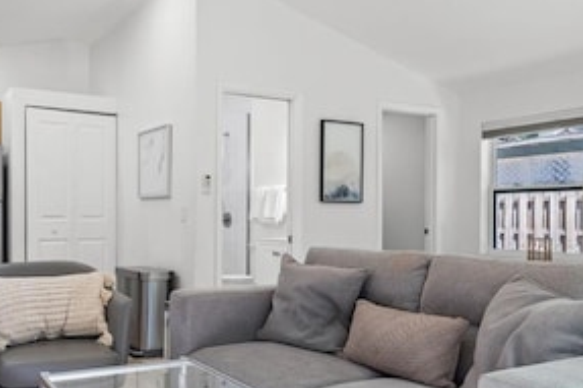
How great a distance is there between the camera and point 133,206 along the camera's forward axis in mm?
4813

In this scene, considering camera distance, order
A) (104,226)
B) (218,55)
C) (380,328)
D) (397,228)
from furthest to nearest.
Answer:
(397,228)
(104,226)
(218,55)
(380,328)

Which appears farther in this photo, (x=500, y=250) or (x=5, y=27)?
(x=500, y=250)

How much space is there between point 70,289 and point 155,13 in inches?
107

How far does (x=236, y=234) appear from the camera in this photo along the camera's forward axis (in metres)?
6.26

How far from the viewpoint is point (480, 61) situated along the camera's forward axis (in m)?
5.08

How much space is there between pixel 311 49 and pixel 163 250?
6.39ft

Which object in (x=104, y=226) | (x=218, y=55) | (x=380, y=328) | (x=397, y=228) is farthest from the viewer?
(x=397, y=228)

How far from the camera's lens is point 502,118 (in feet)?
17.6

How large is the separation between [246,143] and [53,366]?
4.36 m

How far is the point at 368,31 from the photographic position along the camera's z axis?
4832mm

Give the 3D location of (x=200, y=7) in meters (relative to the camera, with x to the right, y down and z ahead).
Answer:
(-0.66, -1.29, 4.06)

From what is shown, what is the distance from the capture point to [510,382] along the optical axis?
4.51 feet

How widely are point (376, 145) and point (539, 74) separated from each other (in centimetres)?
132

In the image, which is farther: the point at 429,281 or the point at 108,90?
the point at 108,90

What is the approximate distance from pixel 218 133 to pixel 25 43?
103 inches

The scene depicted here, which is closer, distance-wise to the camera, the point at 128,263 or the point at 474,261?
the point at 474,261

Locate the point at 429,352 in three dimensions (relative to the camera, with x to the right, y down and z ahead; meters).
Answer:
(0.45, 0.56, 2.14)

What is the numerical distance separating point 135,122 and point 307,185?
1.54 meters

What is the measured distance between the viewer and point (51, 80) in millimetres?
5514

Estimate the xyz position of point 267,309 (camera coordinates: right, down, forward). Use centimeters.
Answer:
(-13, 56, 278)

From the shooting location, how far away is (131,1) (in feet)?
15.5

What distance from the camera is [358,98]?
5.01m
